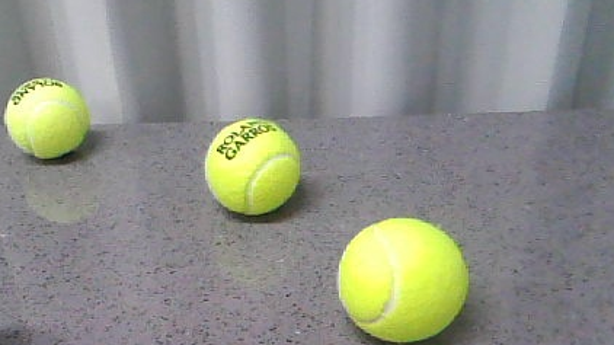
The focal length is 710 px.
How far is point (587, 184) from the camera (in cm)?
51.8
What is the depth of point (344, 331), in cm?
40.5
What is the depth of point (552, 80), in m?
0.619
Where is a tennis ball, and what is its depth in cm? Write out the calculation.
Pixel: (403, 280)
Endpoints: (338, 280), (467, 280)
Span in the image = 467 - 338 = 129 px
True span: about 6.6 cm
Distance from the camera = focal length * true span / span in the image = 710 * 6.6 / 129 = 36.3 cm
